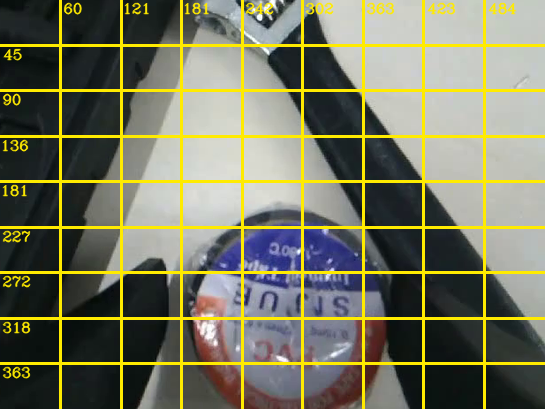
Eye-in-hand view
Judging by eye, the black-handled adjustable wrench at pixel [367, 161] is 13.3 cm from the camera.
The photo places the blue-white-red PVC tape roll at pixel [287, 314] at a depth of 10.6 cm.
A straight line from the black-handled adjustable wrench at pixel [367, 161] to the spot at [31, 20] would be 10.8 cm long.
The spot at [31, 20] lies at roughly 12.6 cm from the camera.
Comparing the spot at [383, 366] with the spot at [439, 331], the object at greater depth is the spot at [383, 366].
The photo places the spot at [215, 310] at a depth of 10.6 cm.
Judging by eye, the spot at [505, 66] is 14.2 cm from the camera.
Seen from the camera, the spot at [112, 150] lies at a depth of 12.8 cm.
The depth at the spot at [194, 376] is 12.7 cm.
